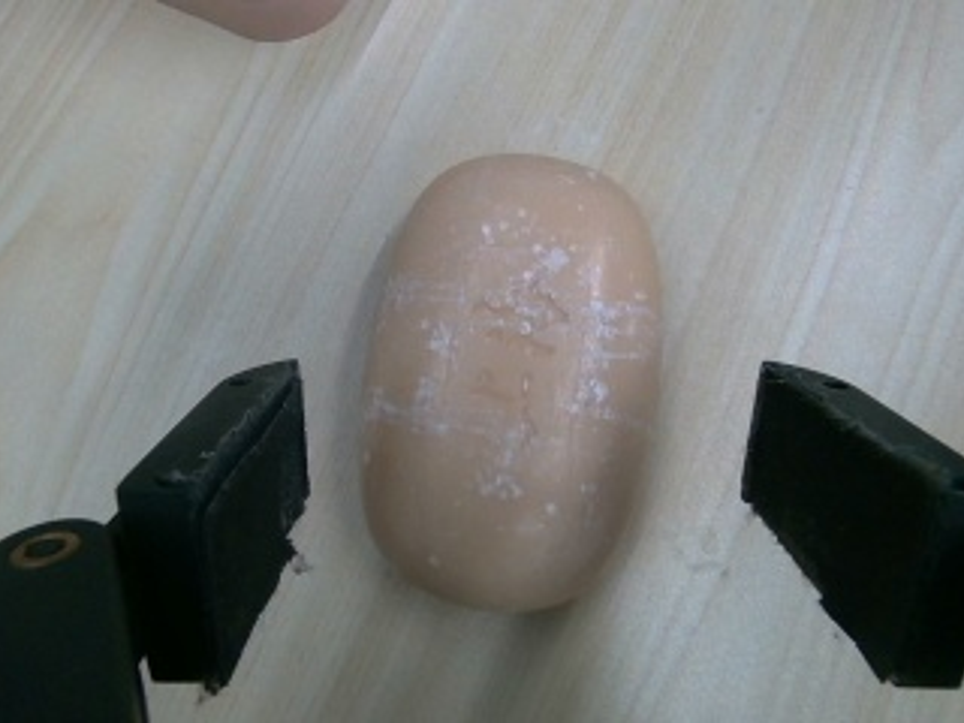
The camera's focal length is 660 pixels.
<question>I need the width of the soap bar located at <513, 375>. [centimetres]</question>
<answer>~5.6 cm</answer>
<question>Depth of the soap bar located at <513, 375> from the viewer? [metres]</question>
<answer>~0.121 m</answer>
